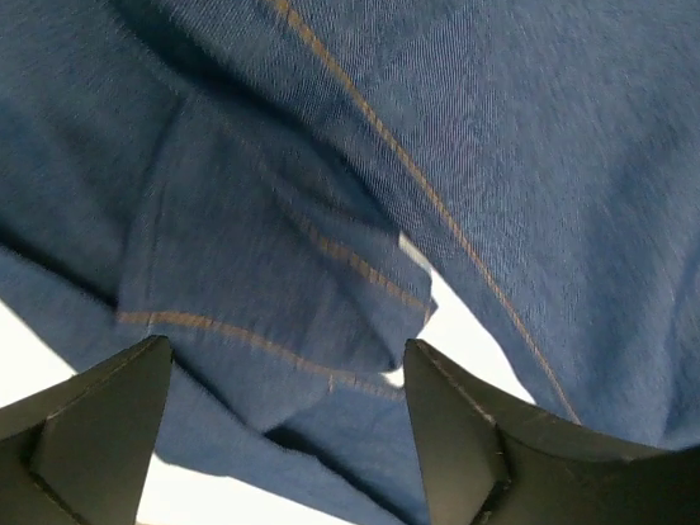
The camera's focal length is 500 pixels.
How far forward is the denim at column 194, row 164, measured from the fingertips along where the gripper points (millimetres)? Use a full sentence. For the fingertips to be even with the denim at column 194, row 164, the arm must advance 65mm.
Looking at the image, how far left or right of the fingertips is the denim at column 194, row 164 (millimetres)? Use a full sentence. The side offset from the fingertips to the denim at column 194, row 164 works out to 33mm left.
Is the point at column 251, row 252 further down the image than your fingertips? No.
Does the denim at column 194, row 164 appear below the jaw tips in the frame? No.
